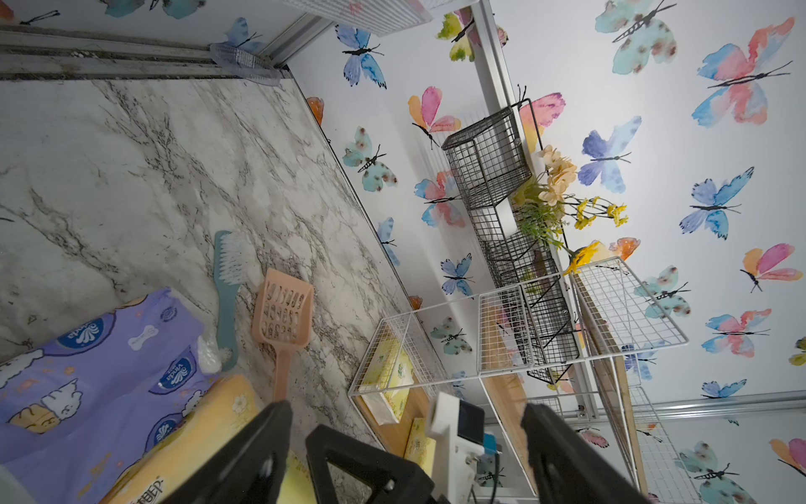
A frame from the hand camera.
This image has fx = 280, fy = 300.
does the blue brush at (x=228, y=261) fall within 200 millimetres of gripper tips
Return a boolean.
false
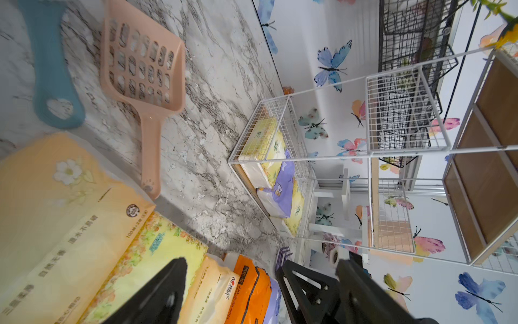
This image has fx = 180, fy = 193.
does the blue brush at (x=45, y=90) fall within 150 millimetres of gripper tips
Return a boolean.
false
